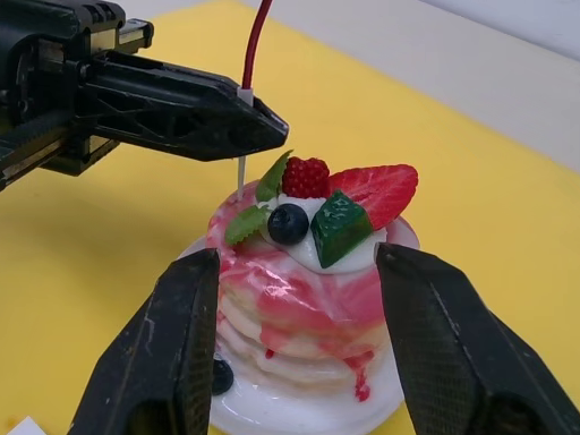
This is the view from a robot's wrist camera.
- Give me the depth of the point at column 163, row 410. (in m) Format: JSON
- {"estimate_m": 0.06}
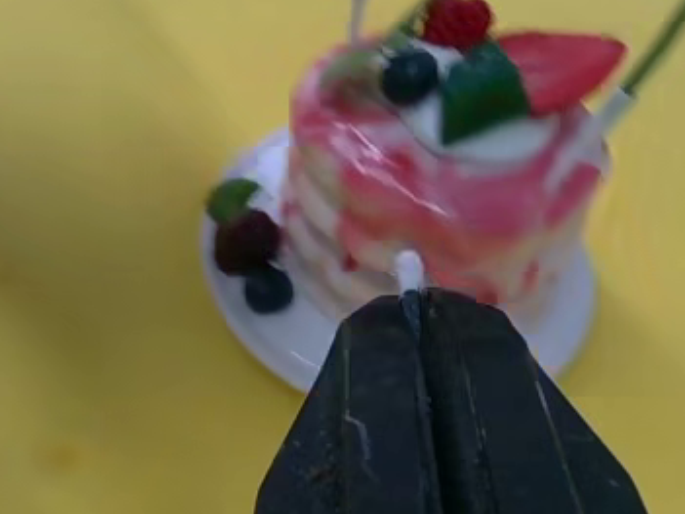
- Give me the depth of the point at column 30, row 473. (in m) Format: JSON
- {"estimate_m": 0.19}
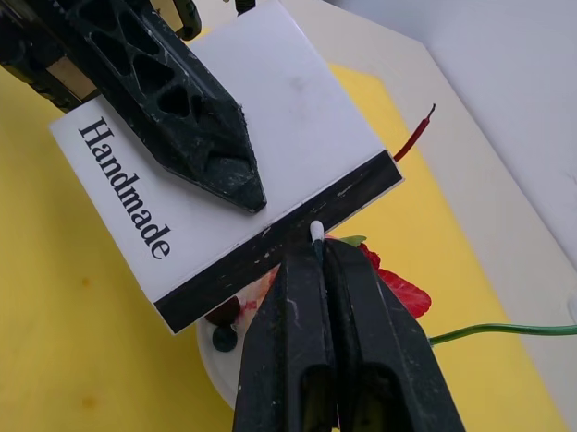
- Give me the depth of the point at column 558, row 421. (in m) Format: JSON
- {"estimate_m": 0.33}
